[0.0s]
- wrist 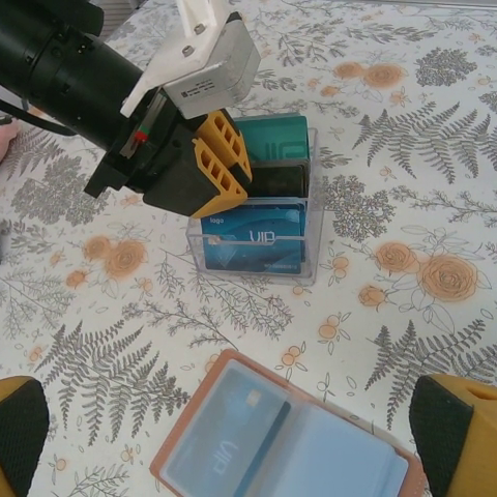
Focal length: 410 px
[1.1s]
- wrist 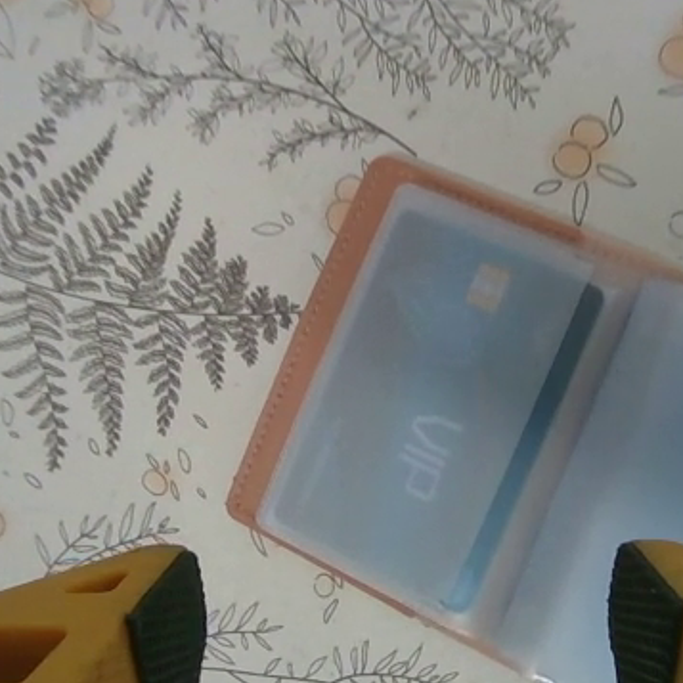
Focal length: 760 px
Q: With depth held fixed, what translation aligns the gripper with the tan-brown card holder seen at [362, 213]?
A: left by 1.1 centimetres and up by 0.7 centimetres
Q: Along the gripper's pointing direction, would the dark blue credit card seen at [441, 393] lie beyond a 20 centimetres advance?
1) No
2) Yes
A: 1
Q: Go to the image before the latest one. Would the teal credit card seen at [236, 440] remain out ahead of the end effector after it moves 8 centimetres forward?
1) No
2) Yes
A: 2
